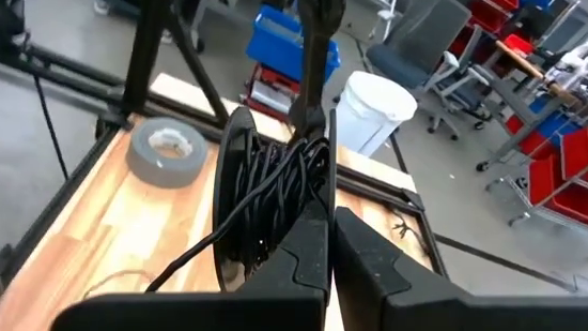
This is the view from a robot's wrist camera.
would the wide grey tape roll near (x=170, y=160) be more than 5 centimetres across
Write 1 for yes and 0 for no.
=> 1
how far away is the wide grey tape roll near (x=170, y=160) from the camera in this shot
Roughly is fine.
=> 23 inches
